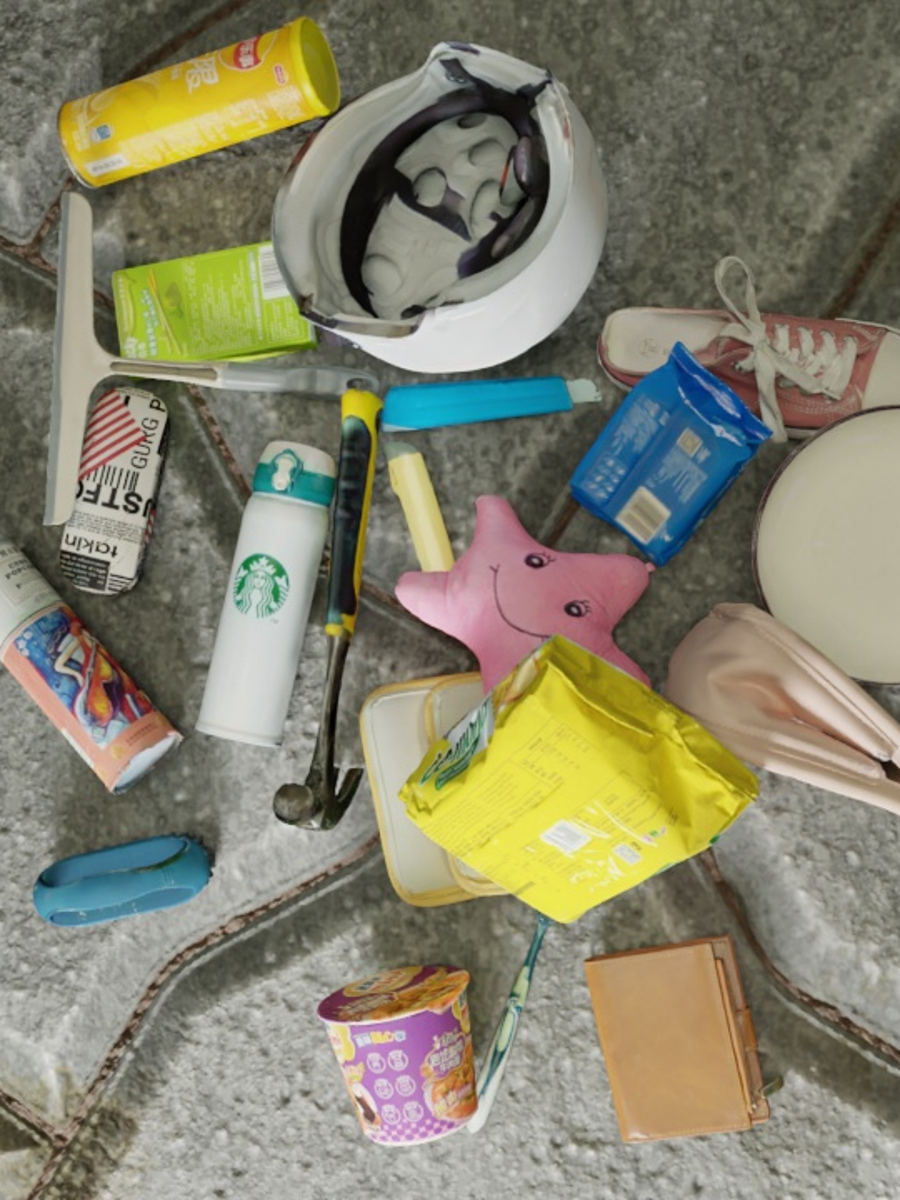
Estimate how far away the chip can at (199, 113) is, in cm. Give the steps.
Edge pixels: (65, 156), (334, 59)
Actual span across the view: about 21.9 cm
Span in the image = sqrt((334 - 65)^2 + (156 - 59)^2) = 286 px
Focal length: about 1530 px
Depth = focal length * actual span / span in the image = 1530 * 21.9 / 286 = 117.2 cm
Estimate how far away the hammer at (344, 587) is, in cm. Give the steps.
Edge pixels: (380, 398), (308, 829)
Actual span across the view: about 31.9 cm
Span in the image = sqrt((380 - 308)^2 + (829 - 398)^2) = 437 px
Depth = focal length * actual span / span in the image = 1530 * 31.9 / 437 = 111.7 cm
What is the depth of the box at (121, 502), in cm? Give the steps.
Edge pixels: (139, 387), (92, 593)
Actual span across the view: about 16.4 cm
Span in the image = sqrt((139 - 92)^2 + (593 - 387)^2) = 211 px
Depth = focal length * actual span / span in the image = 1530 * 16.4 / 211 = 118.9 cm
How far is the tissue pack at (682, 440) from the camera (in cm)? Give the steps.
Edge pixels: (723, 382), (610, 525)
Actual span across the view: about 12.7 cm
Span in the image = sqrt((723 - 610)^2 + (525 - 382)^2) = 182 px
Depth = focal length * actual span / span in the image = 1530 * 12.7 / 182 = 106.8 cm
